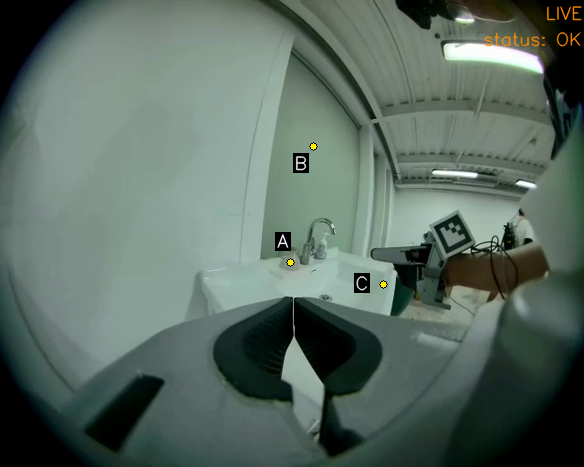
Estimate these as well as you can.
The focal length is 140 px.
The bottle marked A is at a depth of 64.1 centimeters.
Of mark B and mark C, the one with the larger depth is mark B.
